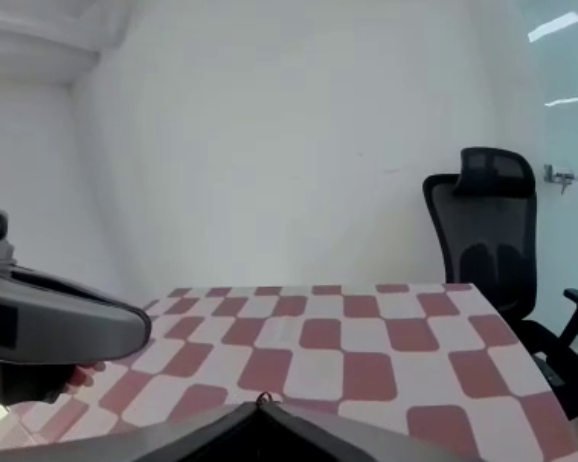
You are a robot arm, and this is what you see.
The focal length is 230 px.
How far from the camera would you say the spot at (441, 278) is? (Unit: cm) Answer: 98.5 cm
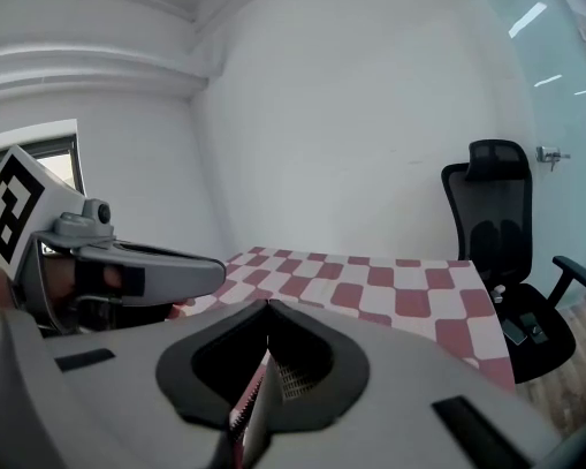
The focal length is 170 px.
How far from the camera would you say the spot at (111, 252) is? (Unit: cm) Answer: 7.5 cm
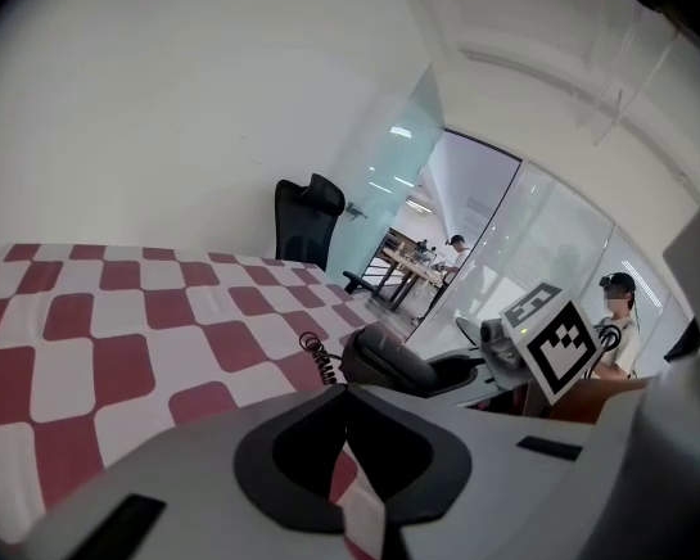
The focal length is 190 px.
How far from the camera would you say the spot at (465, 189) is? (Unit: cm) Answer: 209.1 cm
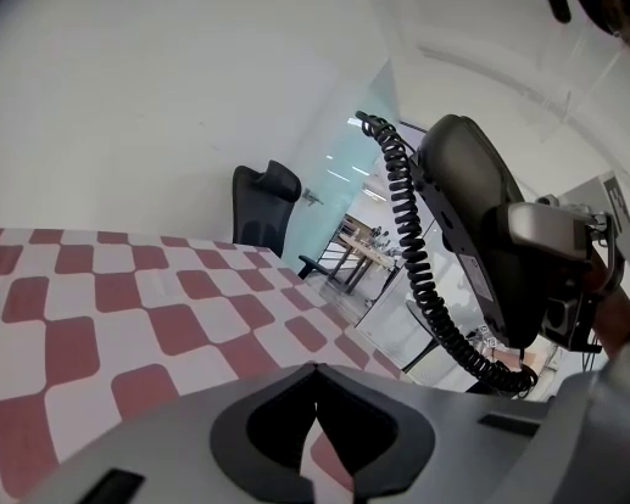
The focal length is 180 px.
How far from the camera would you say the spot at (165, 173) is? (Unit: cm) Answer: 68.2 cm
